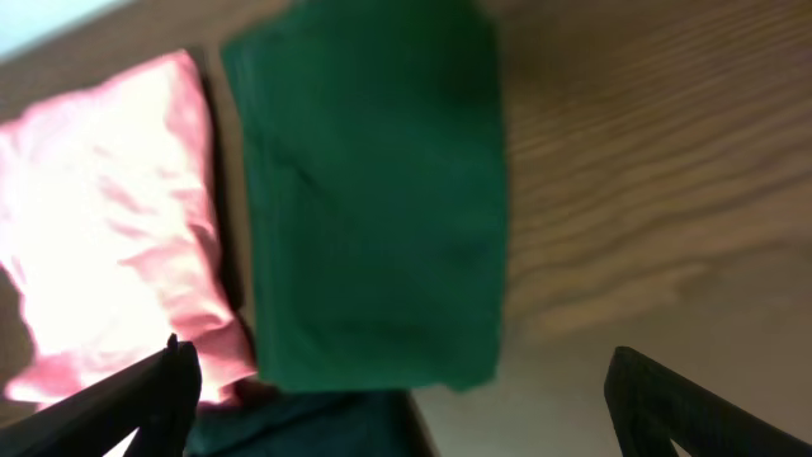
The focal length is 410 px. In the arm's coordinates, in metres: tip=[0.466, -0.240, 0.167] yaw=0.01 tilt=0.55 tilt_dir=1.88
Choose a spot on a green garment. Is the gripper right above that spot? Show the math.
Green garment: at (364, 75)
Where the gripper would land: (448, 310)
Error right in the image ≈ -0.051 m
Error up in the image ≈ 0.145 m
Image right, in the arm's axes = (cos(yaw), sin(yaw)) = (cos(0.01), sin(0.01)) = (1.000, 0.010)
Image up, in the arm's axes = (-sin(yaw), cos(yaw)) = (-0.010, 1.000)
Move = error right × image right + error up × image up = -0.051 × (1.000, 0.010) + 0.145 × (-0.010, 1.000) = (-0.052, 0.144) m
Goal = tip + move = (0.466, -0.240) + (-0.052, 0.144) = (0.414, -0.096) m
Length of the move = √((-0.052)² + 0.144²) = 0.153 m
Lined up (within 0.02 m)? 0.153 ≥ 0.02, so no
